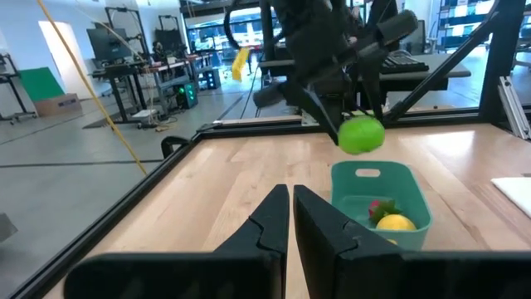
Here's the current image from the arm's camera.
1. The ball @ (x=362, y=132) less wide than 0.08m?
yep
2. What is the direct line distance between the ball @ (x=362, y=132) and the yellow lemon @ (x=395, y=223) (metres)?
0.104
